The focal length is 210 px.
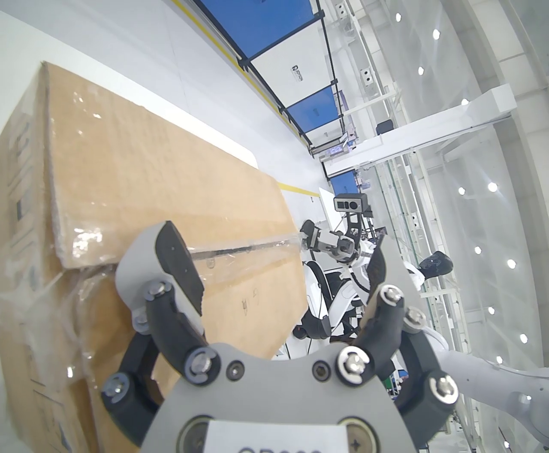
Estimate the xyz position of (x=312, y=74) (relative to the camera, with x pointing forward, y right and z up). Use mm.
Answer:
(3063, 489, 2329)

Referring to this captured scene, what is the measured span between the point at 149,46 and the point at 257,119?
1.55m

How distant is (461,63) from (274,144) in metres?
6.08

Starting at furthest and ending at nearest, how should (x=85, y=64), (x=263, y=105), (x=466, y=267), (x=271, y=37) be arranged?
(x=466, y=267), (x=263, y=105), (x=271, y=37), (x=85, y=64)

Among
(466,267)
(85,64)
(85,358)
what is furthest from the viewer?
(466,267)

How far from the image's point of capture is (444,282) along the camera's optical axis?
6.33 metres

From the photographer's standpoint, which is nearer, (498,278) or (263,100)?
(263,100)

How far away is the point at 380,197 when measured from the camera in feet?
24.56

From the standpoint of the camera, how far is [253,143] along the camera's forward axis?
236.4 cm

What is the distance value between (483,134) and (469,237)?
2.88m

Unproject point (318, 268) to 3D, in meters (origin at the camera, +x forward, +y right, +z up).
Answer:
(2.198, 0.416, -0.446)

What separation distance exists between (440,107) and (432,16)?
7.992ft

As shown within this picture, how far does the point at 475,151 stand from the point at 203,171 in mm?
7945

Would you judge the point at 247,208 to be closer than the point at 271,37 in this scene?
Yes

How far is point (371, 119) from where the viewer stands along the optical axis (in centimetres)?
644.6

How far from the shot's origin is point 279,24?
2161 mm

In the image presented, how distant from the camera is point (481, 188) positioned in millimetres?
5307

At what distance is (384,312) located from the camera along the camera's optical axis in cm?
7.4

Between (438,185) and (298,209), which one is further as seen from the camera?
(438,185)

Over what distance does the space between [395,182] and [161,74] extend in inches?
302.89

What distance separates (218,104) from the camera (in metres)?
1.84

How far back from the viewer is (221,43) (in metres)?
2.14

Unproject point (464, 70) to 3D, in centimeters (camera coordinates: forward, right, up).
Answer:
(489.4, 489.5, 414.5)
